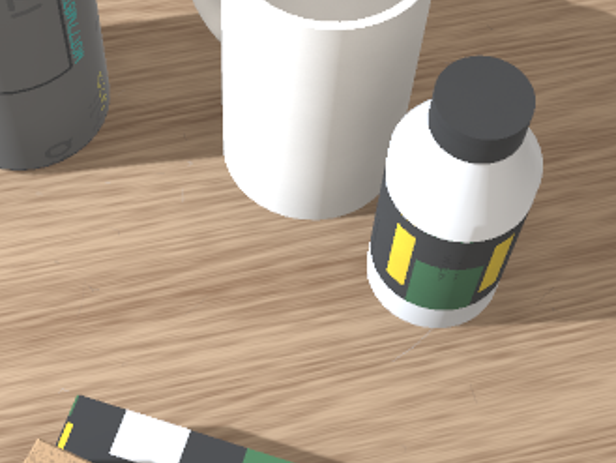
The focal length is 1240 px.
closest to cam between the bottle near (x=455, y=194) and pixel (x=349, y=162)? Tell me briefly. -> The bottle near (x=455, y=194), it seems.
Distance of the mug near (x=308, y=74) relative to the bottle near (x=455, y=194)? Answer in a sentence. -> It comes to 0.060 m.
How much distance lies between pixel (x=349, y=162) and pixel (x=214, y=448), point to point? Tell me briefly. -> About 0.114 m.
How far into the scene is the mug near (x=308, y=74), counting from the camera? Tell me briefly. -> Roughly 0.388 m from the viewpoint.
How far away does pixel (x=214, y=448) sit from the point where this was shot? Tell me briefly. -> Roughly 0.386 m from the viewpoint.
